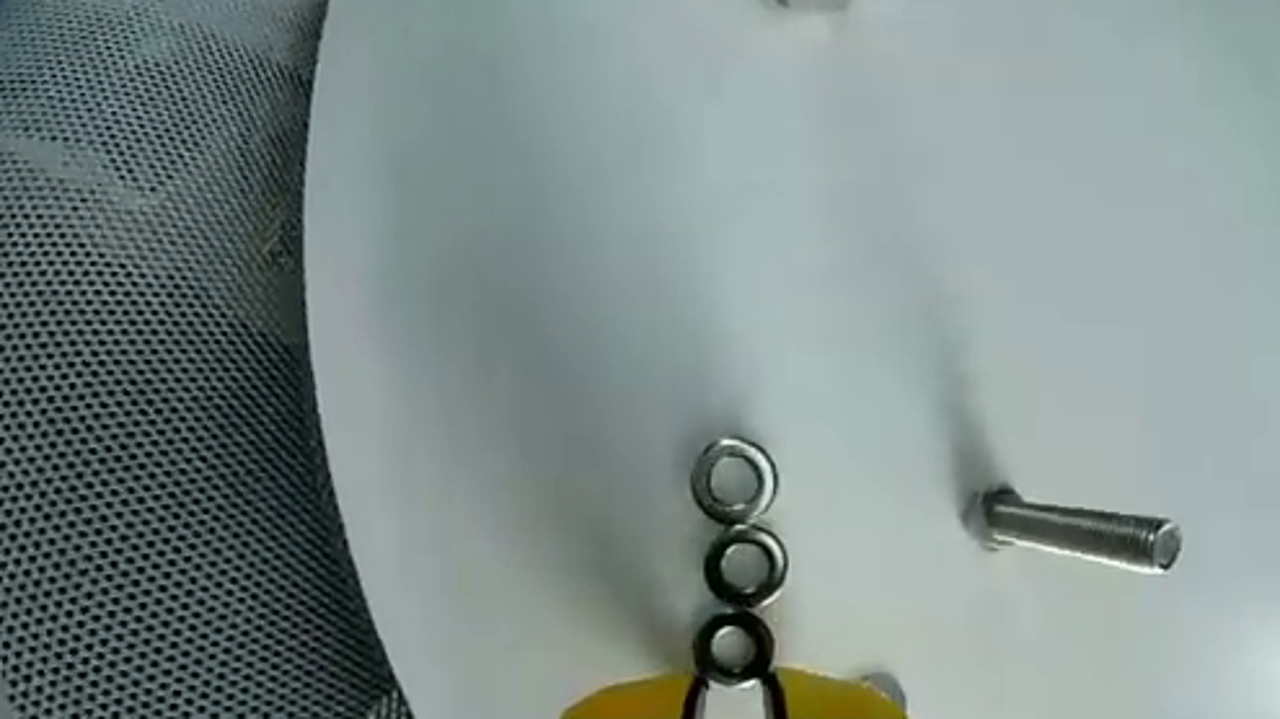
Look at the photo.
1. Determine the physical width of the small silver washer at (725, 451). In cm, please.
About 1.8 centimetres, judging by the image.
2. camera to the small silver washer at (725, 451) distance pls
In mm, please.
I'd estimate 118 millimetres.
